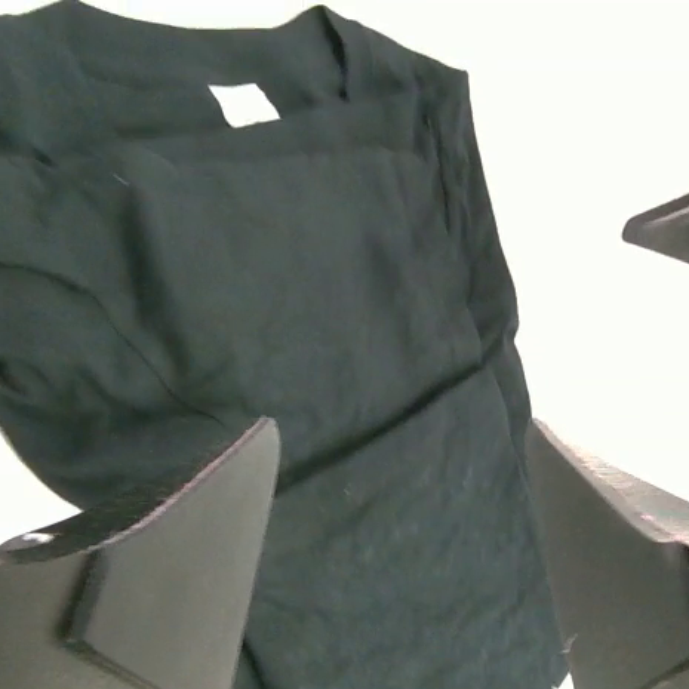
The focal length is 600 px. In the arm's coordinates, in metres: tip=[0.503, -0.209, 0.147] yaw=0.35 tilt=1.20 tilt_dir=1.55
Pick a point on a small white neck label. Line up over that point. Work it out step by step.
Small white neck label: pixel (243, 102)
Where the gripper would land: (179, 441)
Error right in the image ≈ 0.023 m
Error up in the image ≈ 0.156 m
Image right, in the arm's axes = (cos(yaw), sin(yaw)) = (cos(0.35), sin(0.35)) = (0.939, 0.343)
Image up, in the arm's axes = (-sin(yaw), cos(yaw)) = (-0.343, 0.939)
Move = error right × image right + error up × image up = 0.023 × (0.939, 0.343) + 0.156 × (-0.343, 0.939) = (-0.032, 0.154) m
Target = tip + move = (0.503, -0.209) + (-0.032, 0.154) = (0.471, -0.055) m
Length of the move = √((-0.032)² + 0.154²) = 0.157 m
Lined up before the move (within 0.02 m)? 0.157 ≥ 0.02, so no
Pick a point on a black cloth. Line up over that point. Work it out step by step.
Black cloth: pixel (157, 274)
Where the gripper would land: (179, 441)
Error right in the image ≈ -0.011 m
Error up in the image ≈ 0.066 m
Image right, in the arm's axes = (cos(yaw), sin(yaw)) = (cos(0.35), sin(0.35)) = (0.939, 0.343)
Image up, in the arm's axes = (-sin(yaw), cos(yaw)) = (-0.343, 0.939)
Move = error right × image right + error up × image up = -0.011 × (0.939, 0.343) + 0.066 × (-0.343, 0.939) = (-0.033, 0.058) m
Target = tip + move = (0.503, -0.209) + (-0.033, 0.058) = (0.470, -0.151) m
Length of the move = √((-0.033)² + 0.058²) = 0.067 m
Lined up before the move (within 0.02 m)? 0.067 ≥ 0.02, so no
